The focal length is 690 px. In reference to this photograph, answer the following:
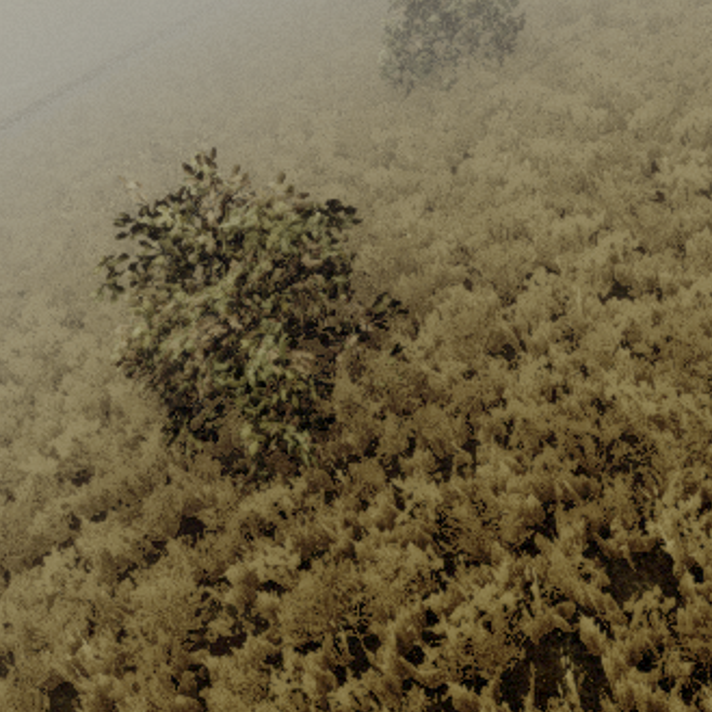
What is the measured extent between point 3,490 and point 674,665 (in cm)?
740

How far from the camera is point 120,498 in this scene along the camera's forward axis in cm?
808

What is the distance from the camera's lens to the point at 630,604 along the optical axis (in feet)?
15.9

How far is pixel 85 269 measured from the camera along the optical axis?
1278cm

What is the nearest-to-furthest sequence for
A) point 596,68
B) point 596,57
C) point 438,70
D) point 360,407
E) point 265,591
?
1. point 265,591
2. point 360,407
3. point 596,68
4. point 596,57
5. point 438,70

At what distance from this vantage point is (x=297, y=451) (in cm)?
628

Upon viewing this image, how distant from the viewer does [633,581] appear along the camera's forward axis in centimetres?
534

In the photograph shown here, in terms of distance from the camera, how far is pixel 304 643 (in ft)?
18.8

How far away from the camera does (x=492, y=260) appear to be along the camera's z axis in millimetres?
8249

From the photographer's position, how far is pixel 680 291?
6877mm

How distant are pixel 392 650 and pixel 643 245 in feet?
17.8

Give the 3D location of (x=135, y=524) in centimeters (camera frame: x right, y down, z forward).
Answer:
(-215, 158, 699)

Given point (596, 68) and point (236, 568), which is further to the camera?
point (596, 68)

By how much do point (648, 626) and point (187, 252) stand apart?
190 inches

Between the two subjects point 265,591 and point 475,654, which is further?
point 265,591

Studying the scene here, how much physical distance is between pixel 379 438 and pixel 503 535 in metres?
1.90

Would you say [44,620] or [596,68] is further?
[596,68]

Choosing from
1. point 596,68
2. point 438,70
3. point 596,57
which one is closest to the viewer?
point 596,68

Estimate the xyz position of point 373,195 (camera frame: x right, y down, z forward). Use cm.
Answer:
(29, -284, 1179)

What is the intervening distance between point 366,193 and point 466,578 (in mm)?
7379

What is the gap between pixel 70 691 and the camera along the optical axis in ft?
20.7

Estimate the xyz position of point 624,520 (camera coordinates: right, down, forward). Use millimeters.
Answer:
(2038, 1204, 5569)

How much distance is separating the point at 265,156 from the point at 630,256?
32.6 ft
